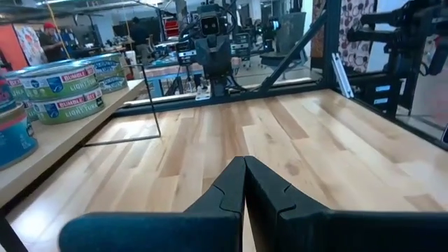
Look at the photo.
(1) Estimate how much forward motion is left before the fingertips draw even with the can at (17,141). Measure in mm.
Solution: roughly 85 mm
(2) What side-to-side motion aligns the claw with the can at (17,141) in mm?
Solution: left 194 mm
